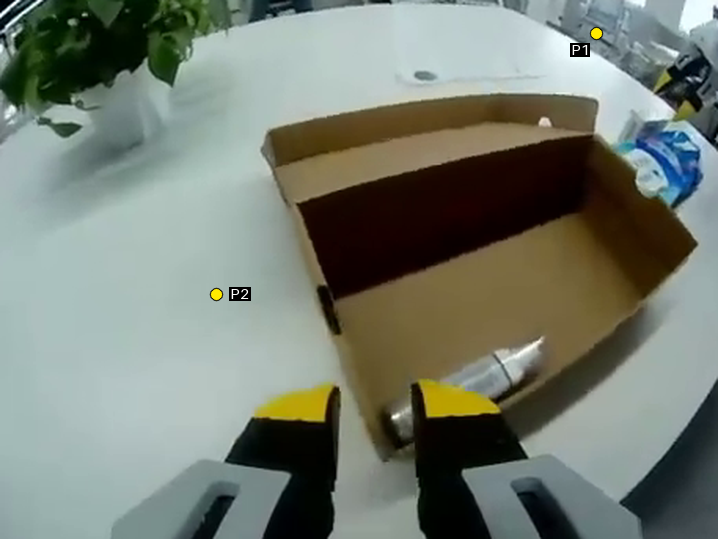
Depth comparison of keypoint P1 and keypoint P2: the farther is keypoint P1.
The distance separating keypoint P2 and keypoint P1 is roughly 507cm.
